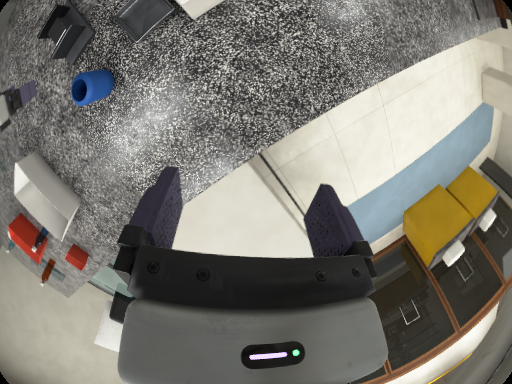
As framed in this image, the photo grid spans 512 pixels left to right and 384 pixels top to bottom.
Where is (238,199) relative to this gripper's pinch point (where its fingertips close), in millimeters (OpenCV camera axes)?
(-69, 29, 665)

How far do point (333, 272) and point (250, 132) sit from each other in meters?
0.506

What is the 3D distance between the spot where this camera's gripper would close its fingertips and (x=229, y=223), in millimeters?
769

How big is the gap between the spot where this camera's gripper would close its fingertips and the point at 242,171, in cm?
59.3

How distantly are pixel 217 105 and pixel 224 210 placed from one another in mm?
478

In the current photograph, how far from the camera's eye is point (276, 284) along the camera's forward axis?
0.059 meters

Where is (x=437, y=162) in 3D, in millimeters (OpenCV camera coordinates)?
(2692, -438, 1850)

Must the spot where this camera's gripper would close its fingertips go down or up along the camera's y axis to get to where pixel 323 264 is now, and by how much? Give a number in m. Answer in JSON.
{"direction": "down", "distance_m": 0.026}

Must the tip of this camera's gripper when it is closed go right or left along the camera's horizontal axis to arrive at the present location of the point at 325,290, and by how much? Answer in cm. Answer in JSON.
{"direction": "right", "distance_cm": 3.1}

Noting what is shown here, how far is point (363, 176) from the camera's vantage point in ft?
6.022

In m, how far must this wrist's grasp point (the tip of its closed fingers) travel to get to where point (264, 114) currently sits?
0.429

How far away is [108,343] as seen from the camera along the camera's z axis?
3.442 ft

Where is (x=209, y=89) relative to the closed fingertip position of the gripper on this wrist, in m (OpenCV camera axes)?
(-0.118, -0.273, 0.306)

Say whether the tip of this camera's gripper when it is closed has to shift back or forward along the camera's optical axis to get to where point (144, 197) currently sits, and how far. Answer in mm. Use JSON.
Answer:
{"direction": "back", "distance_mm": 46}

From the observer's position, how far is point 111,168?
1.712 feet

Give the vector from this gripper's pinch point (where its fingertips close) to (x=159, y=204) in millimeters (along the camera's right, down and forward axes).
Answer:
(-43, 3, -46)

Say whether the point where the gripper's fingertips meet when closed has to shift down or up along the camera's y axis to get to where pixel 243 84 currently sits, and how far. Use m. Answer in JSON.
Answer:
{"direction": "up", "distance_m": 0.286}

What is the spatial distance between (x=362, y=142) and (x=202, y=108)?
164.1 cm

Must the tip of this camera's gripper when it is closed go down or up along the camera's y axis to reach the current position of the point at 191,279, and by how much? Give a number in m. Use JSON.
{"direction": "down", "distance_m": 0.026}

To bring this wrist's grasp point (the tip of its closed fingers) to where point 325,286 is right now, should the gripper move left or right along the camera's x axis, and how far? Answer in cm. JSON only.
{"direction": "right", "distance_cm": 3.1}
